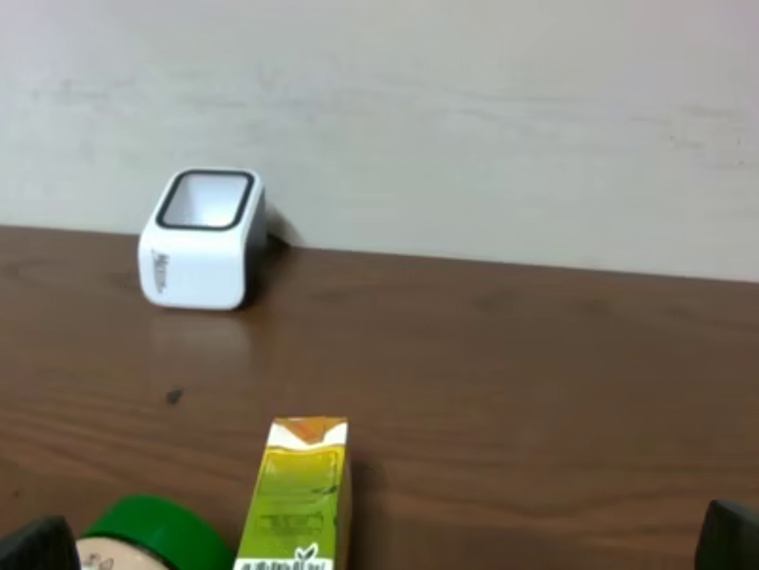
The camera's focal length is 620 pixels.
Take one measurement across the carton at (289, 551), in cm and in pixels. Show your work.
Physical size ≈ 4.0 cm
Endpoints: (241, 544), (344, 559)
Apparent size = √((344 - 241)² + (559 - 544)²) = 104 px
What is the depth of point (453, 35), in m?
0.502
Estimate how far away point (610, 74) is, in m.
0.495
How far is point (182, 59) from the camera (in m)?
0.551
